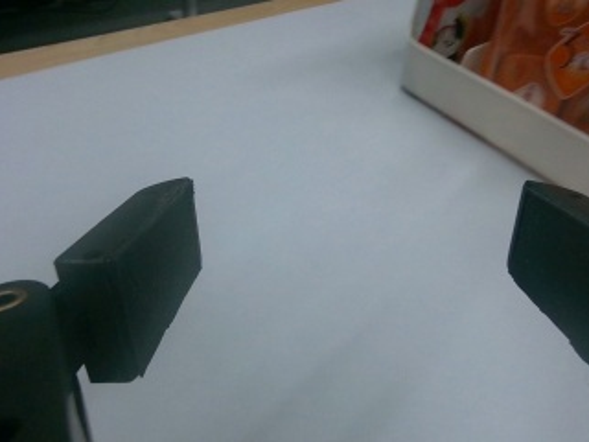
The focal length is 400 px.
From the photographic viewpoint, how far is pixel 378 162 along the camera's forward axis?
306 mm

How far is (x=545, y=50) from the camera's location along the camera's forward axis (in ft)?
0.957

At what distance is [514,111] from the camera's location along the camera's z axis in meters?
0.297

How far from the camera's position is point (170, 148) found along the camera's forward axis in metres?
0.294

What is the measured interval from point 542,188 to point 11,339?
0.338 feet

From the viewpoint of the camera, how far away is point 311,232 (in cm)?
25.3

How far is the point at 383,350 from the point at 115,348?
0.158 metres

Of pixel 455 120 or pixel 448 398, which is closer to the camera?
pixel 448 398

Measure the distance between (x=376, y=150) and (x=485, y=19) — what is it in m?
0.159

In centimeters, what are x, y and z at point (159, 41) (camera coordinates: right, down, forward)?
(-13.4, -18.0, 41.1)

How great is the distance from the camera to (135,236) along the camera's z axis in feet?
0.248

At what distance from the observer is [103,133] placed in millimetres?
298

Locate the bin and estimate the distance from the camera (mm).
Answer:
(508, 118), 304 mm

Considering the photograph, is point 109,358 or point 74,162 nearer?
point 109,358

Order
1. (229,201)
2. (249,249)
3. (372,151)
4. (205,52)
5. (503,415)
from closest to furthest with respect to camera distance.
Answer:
(503,415), (249,249), (229,201), (372,151), (205,52)

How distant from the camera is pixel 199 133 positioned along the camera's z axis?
12.14 inches

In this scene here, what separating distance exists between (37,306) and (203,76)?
332 mm

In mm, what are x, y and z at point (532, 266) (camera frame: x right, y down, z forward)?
(55, 10, 87)
